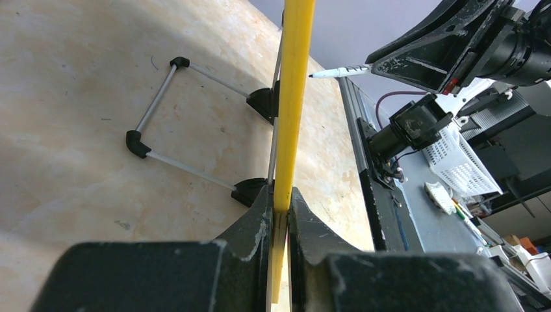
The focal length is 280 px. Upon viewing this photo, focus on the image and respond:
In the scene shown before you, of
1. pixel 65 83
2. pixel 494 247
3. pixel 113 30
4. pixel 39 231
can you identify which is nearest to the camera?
pixel 39 231

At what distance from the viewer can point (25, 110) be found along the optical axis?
187mm

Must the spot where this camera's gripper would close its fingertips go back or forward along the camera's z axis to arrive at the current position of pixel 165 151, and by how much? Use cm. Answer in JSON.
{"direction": "forward", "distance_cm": 9.6}

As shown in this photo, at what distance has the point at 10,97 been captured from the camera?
185 millimetres

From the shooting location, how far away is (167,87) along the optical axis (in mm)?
293

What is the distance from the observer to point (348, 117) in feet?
2.115

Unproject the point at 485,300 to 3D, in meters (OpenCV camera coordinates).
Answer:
(0.022, 0.016, 0.030)

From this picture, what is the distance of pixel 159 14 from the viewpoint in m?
0.358

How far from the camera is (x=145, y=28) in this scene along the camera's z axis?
1.055 ft

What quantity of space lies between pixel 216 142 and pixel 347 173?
25.5cm

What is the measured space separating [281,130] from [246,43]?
44.7 cm

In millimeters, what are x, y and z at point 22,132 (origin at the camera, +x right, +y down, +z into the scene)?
(-166, -15, 178)

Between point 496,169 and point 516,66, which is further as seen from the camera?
point 496,169

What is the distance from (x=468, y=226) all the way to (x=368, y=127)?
43.8 cm

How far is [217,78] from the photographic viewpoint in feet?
1.185

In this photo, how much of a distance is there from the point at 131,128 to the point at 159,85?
0.071 meters

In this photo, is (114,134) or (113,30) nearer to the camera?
(114,134)

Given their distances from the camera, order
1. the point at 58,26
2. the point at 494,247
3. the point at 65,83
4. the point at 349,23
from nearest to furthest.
the point at 65,83 < the point at 58,26 < the point at 349,23 < the point at 494,247

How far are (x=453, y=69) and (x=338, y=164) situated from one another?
221 mm

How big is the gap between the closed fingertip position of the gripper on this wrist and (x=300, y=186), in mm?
208

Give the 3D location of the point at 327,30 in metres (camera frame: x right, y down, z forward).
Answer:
(0.122, -0.325, 0.727)

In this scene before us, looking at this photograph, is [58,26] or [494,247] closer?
[58,26]

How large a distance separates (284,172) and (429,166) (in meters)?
0.913

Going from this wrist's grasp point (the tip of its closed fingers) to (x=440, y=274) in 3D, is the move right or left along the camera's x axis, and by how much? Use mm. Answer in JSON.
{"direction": "right", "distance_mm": 19}

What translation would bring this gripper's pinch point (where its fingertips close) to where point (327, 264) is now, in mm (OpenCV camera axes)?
(7, -4, -110)

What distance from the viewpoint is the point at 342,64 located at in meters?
0.779

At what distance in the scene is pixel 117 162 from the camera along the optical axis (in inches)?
8.29
